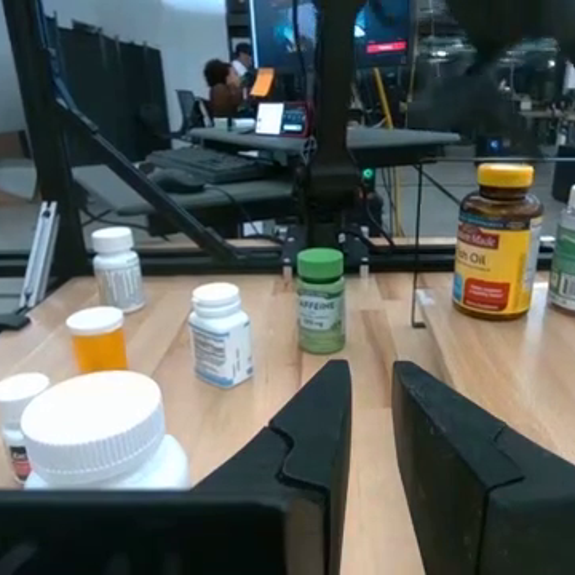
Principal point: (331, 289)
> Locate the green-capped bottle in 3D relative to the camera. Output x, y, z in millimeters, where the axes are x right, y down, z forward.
(-5, -27, 486)
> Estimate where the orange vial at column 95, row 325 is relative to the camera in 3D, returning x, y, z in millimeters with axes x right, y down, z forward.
(-191, 29, 426)
